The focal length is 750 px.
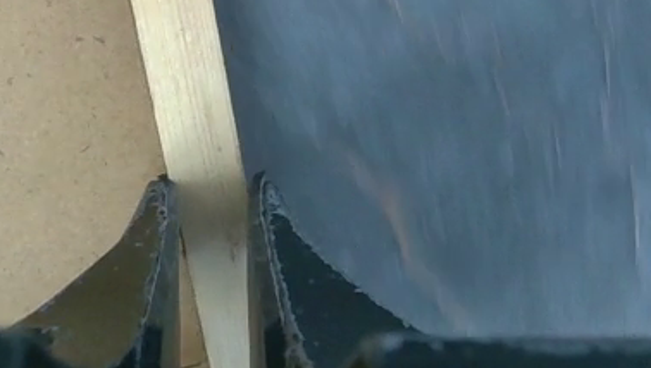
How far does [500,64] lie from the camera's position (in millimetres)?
172

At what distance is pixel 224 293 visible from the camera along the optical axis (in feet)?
0.49

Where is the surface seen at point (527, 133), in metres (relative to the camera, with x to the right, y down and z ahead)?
(0.046, -0.012, 0.181)

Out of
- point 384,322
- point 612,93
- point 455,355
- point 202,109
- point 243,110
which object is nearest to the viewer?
point 455,355

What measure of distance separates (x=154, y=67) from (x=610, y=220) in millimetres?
122

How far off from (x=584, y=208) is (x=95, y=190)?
118 mm

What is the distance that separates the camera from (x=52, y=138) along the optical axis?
0.15m

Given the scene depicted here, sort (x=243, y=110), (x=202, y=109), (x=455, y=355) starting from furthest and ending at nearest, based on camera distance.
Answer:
1. (x=243, y=110)
2. (x=202, y=109)
3. (x=455, y=355)

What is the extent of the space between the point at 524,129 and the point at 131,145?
0.09 m

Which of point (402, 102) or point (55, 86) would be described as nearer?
point (55, 86)

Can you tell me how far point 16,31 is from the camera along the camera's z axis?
0.454 feet

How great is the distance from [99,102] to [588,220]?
0.12 metres

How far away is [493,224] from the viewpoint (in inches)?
7.38

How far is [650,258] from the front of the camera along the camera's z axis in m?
0.20

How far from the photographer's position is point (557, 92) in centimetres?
17.9

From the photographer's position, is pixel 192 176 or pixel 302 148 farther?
pixel 302 148

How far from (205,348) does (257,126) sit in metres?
0.05

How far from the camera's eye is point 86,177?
15.1 cm

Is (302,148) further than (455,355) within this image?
Yes

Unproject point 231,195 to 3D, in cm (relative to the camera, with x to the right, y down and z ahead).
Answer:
(-1.9, 0.2, 14.5)

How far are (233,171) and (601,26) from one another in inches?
3.65

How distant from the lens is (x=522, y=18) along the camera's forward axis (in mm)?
170

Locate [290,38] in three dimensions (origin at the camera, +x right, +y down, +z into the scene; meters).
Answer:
(-0.008, -0.031, 0.157)
